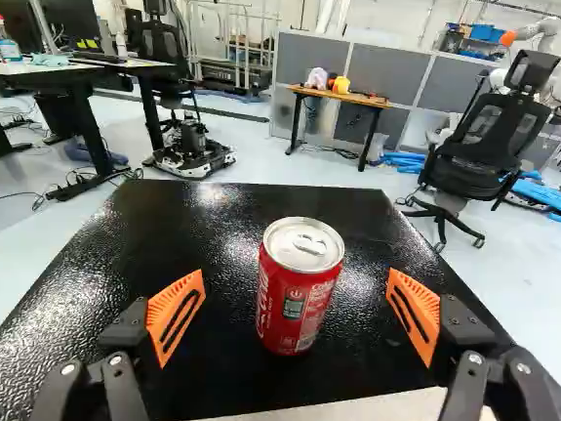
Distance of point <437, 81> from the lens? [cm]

About 243.1 cm.

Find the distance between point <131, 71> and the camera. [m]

About 1.563 m.

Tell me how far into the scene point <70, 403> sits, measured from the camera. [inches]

About 3.5 in.

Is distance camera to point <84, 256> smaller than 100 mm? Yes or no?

No.

